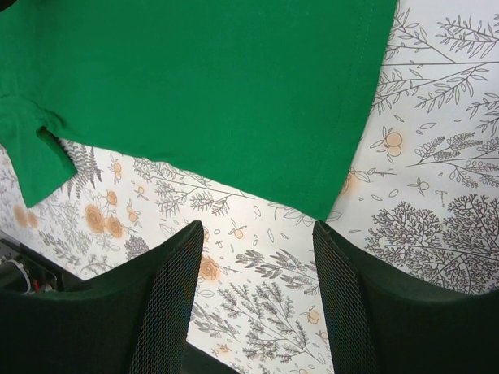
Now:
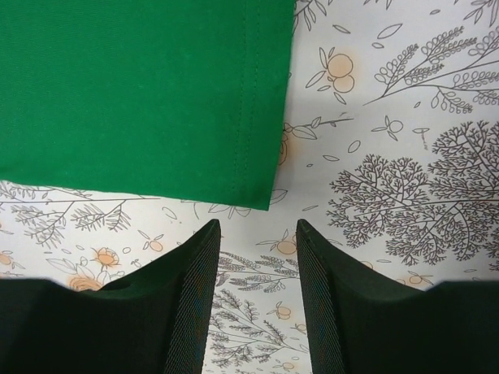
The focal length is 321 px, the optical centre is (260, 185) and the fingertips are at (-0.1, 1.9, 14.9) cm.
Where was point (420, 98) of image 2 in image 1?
[442, 171]
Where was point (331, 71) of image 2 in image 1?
[387, 141]
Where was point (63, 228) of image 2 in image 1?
[182, 204]
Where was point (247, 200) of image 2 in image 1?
[313, 211]
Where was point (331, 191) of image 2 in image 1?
[372, 222]
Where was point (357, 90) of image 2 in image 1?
[402, 157]
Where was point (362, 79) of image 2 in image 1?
[406, 150]
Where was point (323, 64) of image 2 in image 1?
[384, 136]
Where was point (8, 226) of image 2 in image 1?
[148, 194]
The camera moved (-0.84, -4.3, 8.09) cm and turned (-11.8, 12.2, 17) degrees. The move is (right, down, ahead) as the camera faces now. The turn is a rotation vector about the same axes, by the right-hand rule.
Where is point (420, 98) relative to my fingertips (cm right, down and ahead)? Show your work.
Same point in image 1: (442, 171)
Lens distortion: small
Corrected for the turn = (442, 171) rotated by (11.8, -12.2, -17) degrees = (346, 67)
Disparity in x = 346 - 420 = -74 px
Pixels from centre = 346 - 260 = 86 px
Depth = (focal length × move right - pixels from centre × move ahead) / disparity = (321 × (-0.84) - 86 × 8.09) / (-74) = (-269.64 - 695.74) / (-74) = -965.38 / (-74) = 13.0 cm
Right of the camera = (x - centre x) × depth / focal length = (420 - 260) × 13.0 / 321 = 6.5 cm
Down from the camera = (y - centre y) × depth / focal length = (98 - 185) × 13.0 / 321 = -3.5 cm
From the fingertips = (right, down, depth) - fingertips = (6.5, -3.5, 13.0) - (-0.1, 1.9, 14.9) = (6.6, -5.4, -1.9) cm
Between the fingers? no
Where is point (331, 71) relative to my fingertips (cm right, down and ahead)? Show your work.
Same point in image 1: (387, 141)
Lens distortion: small
Corrected for the turn = (387, 141) rotated by (11.8, -12.2, -17) degrees = (291, 50)
Disparity in x = 291 - 331 = -40 px
Pixels from centre = 291 - 260 = 31 px
Depth = (focal length × move right - pixels from centre × move ahead) / disparity = (321 × (-0.84) - 31 × 8.09) / (-40) = (-269.64 - 250.79) / (-40) = -520.43 / (-40) = 13.0 cm
Right of the camera = (x - centre x) × depth / focal length = (331 - 260) × 13.0 / 321 = 2.9 cm
Down from the camera = (y - centre y) × depth / focal length = (71 - 185) × 13.0 / 321 = -4.6 cm
From the fingertips = (right, down, depth) - fingertips = (2.9, -4.6, 13.0) - (-0.1, 1.9, 14.9) = (3.0, -6.5, -1.9) cm
Between the fingers? no
